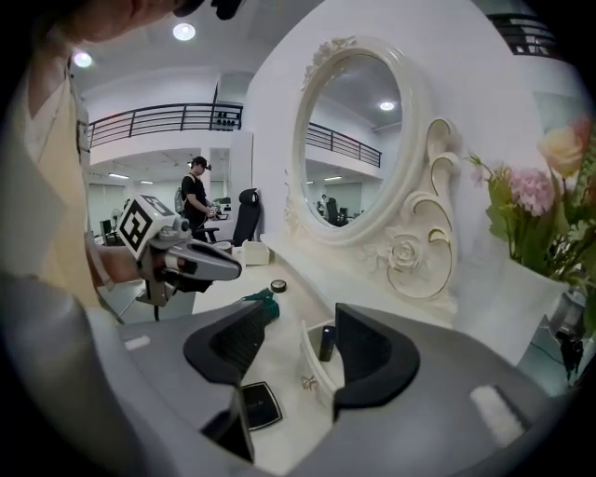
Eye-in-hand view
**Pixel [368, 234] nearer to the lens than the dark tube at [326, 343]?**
no

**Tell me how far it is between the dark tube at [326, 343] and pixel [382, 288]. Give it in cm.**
Straight line: 17.0 cm.

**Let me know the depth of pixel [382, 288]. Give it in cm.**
Roughly 26.6 cm from the viewpoint.

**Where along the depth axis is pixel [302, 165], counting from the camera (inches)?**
22.6 in or so.

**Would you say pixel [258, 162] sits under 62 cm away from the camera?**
no

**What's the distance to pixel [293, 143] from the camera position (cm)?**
Its depth is about 54.4 cm.

